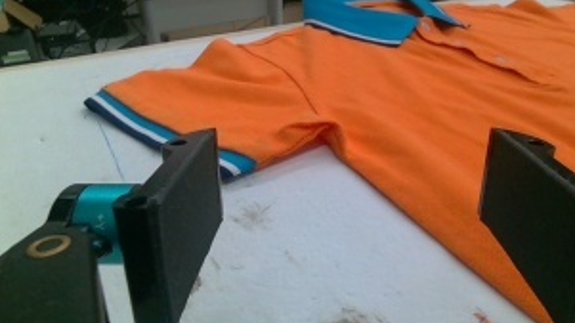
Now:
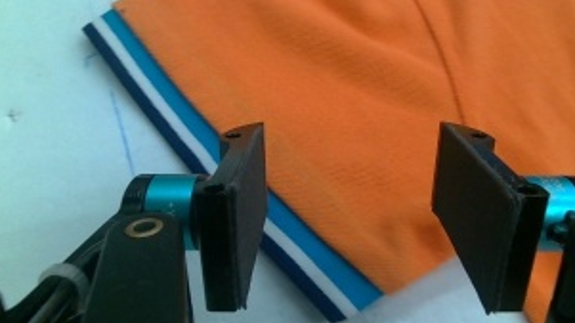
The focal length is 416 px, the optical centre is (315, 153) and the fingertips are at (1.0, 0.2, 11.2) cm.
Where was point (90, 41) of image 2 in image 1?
[88, 108]
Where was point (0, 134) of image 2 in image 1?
[34, 146]
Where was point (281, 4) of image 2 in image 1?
[198, 78]
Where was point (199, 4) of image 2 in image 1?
[151, 83]
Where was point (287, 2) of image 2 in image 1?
[202, 78]
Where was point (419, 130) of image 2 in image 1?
[282, 112]
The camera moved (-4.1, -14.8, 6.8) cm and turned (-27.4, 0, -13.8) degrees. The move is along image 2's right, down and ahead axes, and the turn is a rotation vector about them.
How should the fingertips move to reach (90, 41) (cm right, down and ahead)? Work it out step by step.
Same point in image 1: (88, 108)
Lens distortion: small
Corrected for the turn = (88, 108) rotated by (27.4, 0, 13.8) degrees = (84, -194)
Parallax in y = -194 - 41 = -235 px
Pixels from centre = -194 - 153 = -347 px
Depth = (focal length * move down - pixels from centre * move ahead) / parallax = (416 * (-14.8) - (-347) * 6.8) / (-235) = (-6156.8 - (-2359.6)) / (-235) = -3797.2 / (-235) = 16.2 cm
Right of the camera = (x - centre x) * depth / focal length = (90 - 315) * 16.2 / 416 = -8.8 cm
Down from the camera = (y - centre y) * depth / focal length = (41 - 153) * 16.2 / 416 = -4.4 cm
Offset = (right, down, depth) - fingertips = (-8.8, -4.4, 16.2) - (1.0, 0.2, 11.2) = (-9.8, -4.6, 5.0) cm
Between the fingers? no
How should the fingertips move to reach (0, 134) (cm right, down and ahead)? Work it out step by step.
Same point in image 1: (34, 146)
Lens distortion: small
Corrected for the turn = (34, 146) rotated by (27.4, 0, 13.8) degrees = (21, -156)
Parallax in y = -156 - 134 = -290 px
Pixels from centre = -156 - 153 = -309 px
Depth = (focal length * move down - pixels from centre * move ahead) / parallax = (416 * (-14.8) - (-309) * 6.8) / (-290) = (-6156.8 - (-2101.2)) / (-290) = -4055.6 / (-290) = 14.0 cm
Right of the camera = (x - centre x) * depth / focal length = (0 - 315) * 14.0 / 416 = -10.6 cm
Down from the camera = (y - centre y) * depth / focal length = (134 - 153) * 14.0 / 416 = -0.6 cm
Offset = (right, down, depth) - fingertips = (-10.6, -0.6, 14.0) - (1.0, 0.2, 11.2) = (-11.6, -0.8, 2.8) cm
Between the fingers? no
